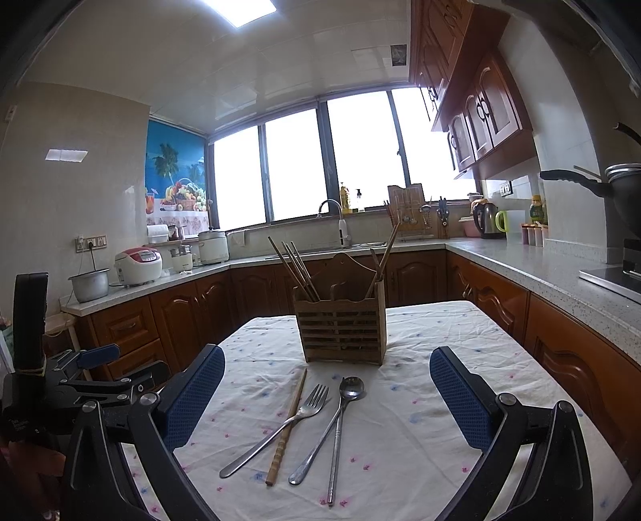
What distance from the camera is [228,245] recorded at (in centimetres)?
222.6

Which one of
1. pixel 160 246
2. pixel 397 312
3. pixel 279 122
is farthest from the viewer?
pixel 279 122

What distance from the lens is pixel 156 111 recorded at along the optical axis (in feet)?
4.706

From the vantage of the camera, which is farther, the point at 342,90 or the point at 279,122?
the point at 279,122

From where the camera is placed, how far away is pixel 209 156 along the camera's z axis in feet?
7.554

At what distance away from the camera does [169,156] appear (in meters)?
1.784

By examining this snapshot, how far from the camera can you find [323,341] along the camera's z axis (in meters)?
0.417

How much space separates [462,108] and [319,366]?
1601 mm

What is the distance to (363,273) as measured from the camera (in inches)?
17.02

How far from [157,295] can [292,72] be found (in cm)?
190.3

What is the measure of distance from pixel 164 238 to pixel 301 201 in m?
1.267

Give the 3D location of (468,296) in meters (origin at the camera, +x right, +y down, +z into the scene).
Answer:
(0.576, 0.087, 0.874)

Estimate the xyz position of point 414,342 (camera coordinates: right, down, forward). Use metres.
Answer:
(0.170, 0.128, 0.438)

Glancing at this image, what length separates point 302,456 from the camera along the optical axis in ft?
0.696

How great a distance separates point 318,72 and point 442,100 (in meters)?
1.078

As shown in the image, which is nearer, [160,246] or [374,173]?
[160,246]

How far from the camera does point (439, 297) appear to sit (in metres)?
1.333
